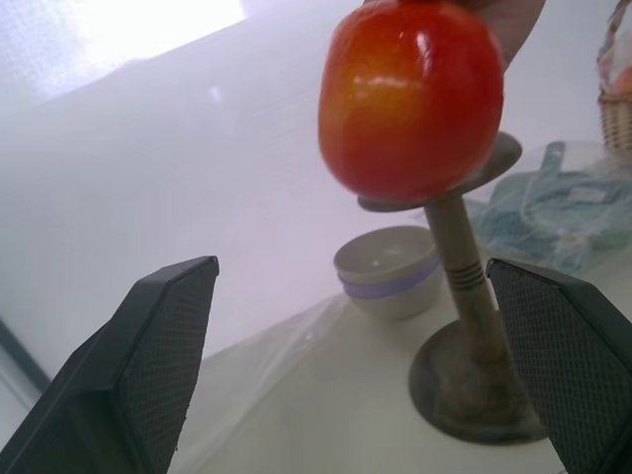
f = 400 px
what depth is point (452, 341) at
[millimetres]
Answer: I'd estimate 385 millimeters.
Find the depth of point (138, 293). [millimetres]
Answer: Depth: 74 millimeters.
Point (214, 59) further away than point (470, 380)? Write 1 for yes and 0 for no.
Answer: 1
Please tell me the depth of point (550, 237) as seen from the camera. [millimetres]
Answer: I'd estimate 444 millimeters.
distance from camera to point (252, 92) (millimetres)?
Answer: Somewhere near 641 millimeters.
Compute the depth of point (134, 383) in camera coordinates. [millimetres]
Answer: Approximately 61 millimeters.
What's the length of the vector from point (452, 341) to point (134, 383) (millimetres)?
Answer: Looks like 370 millimeters.
What's the 3D distance point (214, 59) to point (252, 92) (millimetres)?
Answer: It comes to 75 millimeters.
